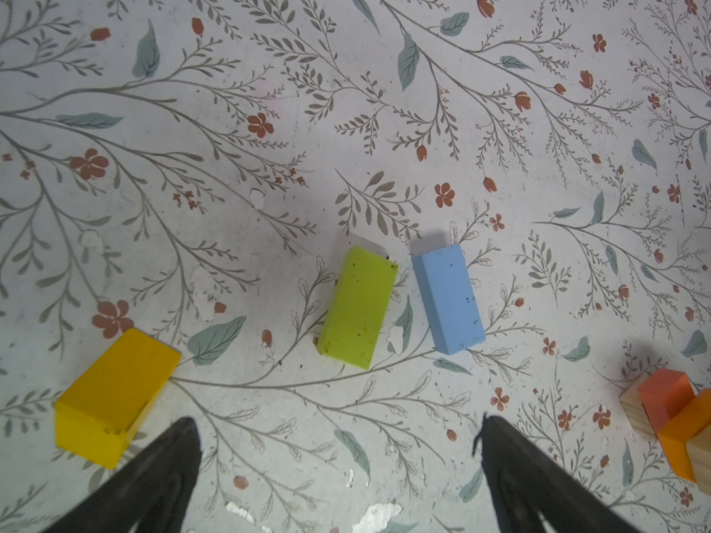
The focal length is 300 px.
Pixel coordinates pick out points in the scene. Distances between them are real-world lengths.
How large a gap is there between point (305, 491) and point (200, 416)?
7.1 centimetres

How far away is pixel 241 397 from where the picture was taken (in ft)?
0.535

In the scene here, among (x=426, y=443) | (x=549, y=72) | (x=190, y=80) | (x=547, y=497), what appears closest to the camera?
(x=547, y=497)

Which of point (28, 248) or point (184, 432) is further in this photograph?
point (28, 248)

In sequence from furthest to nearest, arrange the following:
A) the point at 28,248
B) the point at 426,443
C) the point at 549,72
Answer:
the point at 549,72
the point at 426,443
the point at 28,248

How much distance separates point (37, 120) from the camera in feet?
0.478

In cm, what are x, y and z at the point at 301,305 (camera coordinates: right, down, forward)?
(-3.3, 2.2, 17.7)

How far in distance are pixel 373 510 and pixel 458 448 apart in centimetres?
6.4

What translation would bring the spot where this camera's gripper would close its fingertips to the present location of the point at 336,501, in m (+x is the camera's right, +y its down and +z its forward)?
(-0.007, 0.076, 0.079)

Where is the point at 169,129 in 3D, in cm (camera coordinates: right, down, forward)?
(-10.4, -7.2, 16.3)

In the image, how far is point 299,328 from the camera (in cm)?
17.5

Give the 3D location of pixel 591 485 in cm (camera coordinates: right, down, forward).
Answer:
(17.1, 14.9, 22.6)

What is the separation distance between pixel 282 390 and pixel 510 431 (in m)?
0.123

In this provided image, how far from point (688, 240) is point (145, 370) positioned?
0.428 metres

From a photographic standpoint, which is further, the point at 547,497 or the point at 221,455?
the point at 221,455

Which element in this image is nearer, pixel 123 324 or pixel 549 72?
pixel 123 324

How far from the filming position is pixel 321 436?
174mm

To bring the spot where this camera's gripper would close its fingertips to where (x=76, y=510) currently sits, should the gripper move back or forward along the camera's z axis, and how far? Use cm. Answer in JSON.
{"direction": "back", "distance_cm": 2.9}

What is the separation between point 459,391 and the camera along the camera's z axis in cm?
20.2

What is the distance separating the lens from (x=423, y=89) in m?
0.214

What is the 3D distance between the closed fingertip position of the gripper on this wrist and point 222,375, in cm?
9.5

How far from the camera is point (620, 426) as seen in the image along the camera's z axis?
239mm

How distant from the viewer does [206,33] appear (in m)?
0.174

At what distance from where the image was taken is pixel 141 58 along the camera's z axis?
0.162 meters

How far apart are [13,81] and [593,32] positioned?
0.416 meters

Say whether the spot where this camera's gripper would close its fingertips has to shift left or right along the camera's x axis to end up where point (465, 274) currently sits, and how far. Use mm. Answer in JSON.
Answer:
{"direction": "right", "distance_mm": 74}

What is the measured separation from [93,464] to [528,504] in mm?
185
